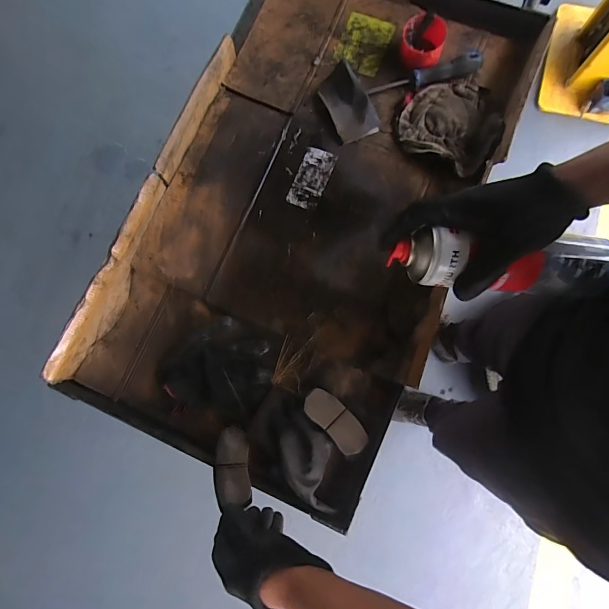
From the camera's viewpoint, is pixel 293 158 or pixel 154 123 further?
pixel 154 123

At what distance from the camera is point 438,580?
1146 mm

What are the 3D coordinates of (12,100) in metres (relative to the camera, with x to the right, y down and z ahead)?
(-1.290, -0.903, 1.636)

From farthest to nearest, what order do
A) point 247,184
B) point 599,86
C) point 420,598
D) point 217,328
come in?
point 599,86
point 420,598
point 247,184
point 217,328

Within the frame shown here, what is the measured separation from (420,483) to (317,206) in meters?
1.044

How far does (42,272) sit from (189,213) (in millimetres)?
1388

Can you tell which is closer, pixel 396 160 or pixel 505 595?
pixel 396 160

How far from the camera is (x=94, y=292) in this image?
52.8cm

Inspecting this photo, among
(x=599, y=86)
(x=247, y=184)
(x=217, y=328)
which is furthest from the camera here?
(x=599, y=86)

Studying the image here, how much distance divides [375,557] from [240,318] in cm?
101.2

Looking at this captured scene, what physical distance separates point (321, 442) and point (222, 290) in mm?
261

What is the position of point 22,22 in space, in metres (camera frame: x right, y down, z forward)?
(-1.233, -1.235, 1.620)

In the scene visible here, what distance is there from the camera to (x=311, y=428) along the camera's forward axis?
1.663 feet

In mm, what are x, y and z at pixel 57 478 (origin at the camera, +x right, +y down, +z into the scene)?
(-905, 636, 1356)

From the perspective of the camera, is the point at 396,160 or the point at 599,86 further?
the point at 599,86

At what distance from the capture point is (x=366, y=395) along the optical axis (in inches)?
20.71

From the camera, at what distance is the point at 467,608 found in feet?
3.685

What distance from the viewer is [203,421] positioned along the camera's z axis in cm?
52.8

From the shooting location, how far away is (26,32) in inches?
64.17

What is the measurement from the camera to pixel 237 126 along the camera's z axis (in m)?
0.614

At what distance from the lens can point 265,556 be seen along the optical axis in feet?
1.215

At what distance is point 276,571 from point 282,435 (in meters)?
0.171

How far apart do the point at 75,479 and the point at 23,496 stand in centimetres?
17.6
